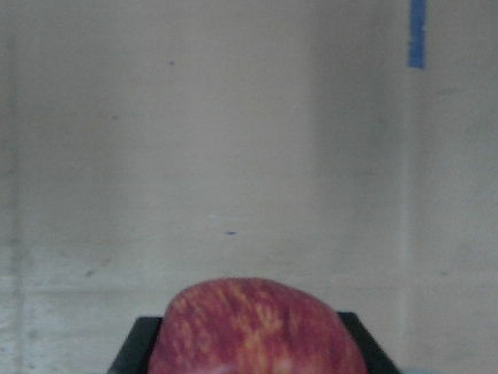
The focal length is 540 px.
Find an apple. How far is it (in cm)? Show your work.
Pixel: (251, 351)
Endpoints: (152, 352), (360, 352)
Size in pixels = 360 - 152 = 208 px
Real size ≈ 5.0 cm
Depth = focal length * real size / size in pixels = 540 * 5.0 / 208 = 13.0 cm
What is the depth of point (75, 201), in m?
0.349
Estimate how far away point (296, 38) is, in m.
0.343
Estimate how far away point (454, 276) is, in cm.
35.9
